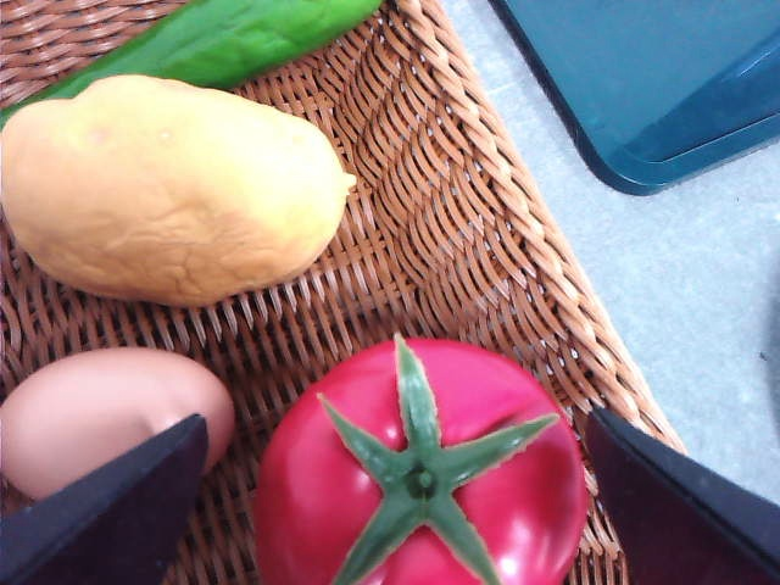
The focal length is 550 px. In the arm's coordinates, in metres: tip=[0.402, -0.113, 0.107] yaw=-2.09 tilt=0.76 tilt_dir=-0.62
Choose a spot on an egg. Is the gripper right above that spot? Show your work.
Egg: at (104, 408)
Going straight down, the gripper lands at: (403, 426)
Gap right in the picture ~ -0.075 m
Gap up in the picture ~ 0.008 m
Picture right, in the arm's axes = (cos(yaw), sin(yaw)) = (cos(-2.09), sin(-2.09)) = (-0.496, -0.868)
Picture up, in the arm's axes = (-sin(yaw), cos(yaw)) = (0.868, -0.496)
Move = gap right * picture right + gap up * picture up = -0.075 * (-0.496, -0.868) + 0.008 * (0.868, -0.496) = (0.044, 0.061) m
Target = tip + move = (0.402, -0.113) + (0.044, 0.061) = (0.446, -0.052) m
Length of the move = sqrt(0.044**2 + 0.061**2) = 0.075 m
Lined up (within 0.02 m)? 0.075 >= 0.02, so no
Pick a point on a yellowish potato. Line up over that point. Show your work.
Yellowish potato: at (171, 188)
Going straight down, the gripper lands at: (403, 426)
Gap right in the picture ~ -0.059 m
Gap up in the picture ~ 0.062 m
Picture right, in the arm's axes = (cos(yaw), sin(yaw)) = (cos(-2.09), sin(-2.09)) = (-0.496, -0.868)
Picture up, in the arm's axes = (-sin(yaw), cos(yaw)) = (0.868, -0.496)
Move = gap right * picture right + gap up * picture up = -0.059 * (-0.496, -0.868) + 0.062 * (0.868, -0.496) = (0.083, 0.020) m
Target = tip + move = (0.402, -0.113) + (0.083, 0.020) = (0.485, -0.093) m
Length of the move = sqrt(0.083**2 + 0.020**2) = 0.085 m
Lined up before moving (within 0.02 m)? 0.085 >= 0.02, so no
